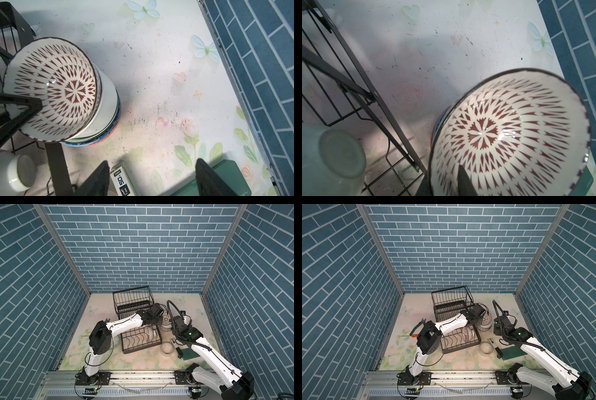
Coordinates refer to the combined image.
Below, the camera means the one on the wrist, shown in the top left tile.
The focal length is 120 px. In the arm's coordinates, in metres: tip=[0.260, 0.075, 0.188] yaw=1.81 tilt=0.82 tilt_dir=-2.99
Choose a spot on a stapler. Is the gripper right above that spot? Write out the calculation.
Stapler: at (122, 180)
Going straight down, the gripper lands at: (142, 151)
Gap right in the image ≈ -0.036 m
Gap up in the image ≈ -0.042 m
Image right, in the arm's axes = (cos(yaw), sin(yaw)) = (cos(1.81), sin(1.81)) = (-0.237, 0.972)
Image up, in the arm's axes = (-sin(yaw), cos(yaw)) = (-0.972, -0.237)
Move = gap right × image right + gap up × image up = -0.036 × (-0.237, 0.972) + (-0.042) × (-0.972, -0.237) = (0.049, -0.025) m
Target = tip + move = (0.260, 0.075) + (0.049, -0.025) = (0.309, 0.050) m
Distance to move = √(0.049² + (-0.025)²) = 0.055 m
Lined up (within 0.02 m)? 0.055 ≥ 0.02, so no
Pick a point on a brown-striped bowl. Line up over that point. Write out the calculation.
Brown-striped bowl: at (10, 171)
Going straight down, the gripper lands at: (142, 151)
Gap right in the image ≈ -0.180 m
Gap up in the image ≈ -0.016 m
Image right, in the arm's axes = (cos(yaw), sin(yaw)) = (cos(1.81), sin(1.81)) = (-0.237, 0.972)
Image up, in the arm's axes = (-sin(yaw), cos(yaw)) = (-0.972, -0.237)
Move = gap right × image right + gap up × image up = -0.180 × (-0.237, 0.972) + (-0.016) × (-0.972, -0.237) = (0.058, -0.171) m
Target = tip + move = (0.260, 0.075) + (0.058, -0.171) = (0.318, -0.096) m
Distance to move = √(0.058² + (-0.171)²) = 0.181 m
Lined up to begin with (within 0.02 m)? 0.181 ≥ 0.02, so no
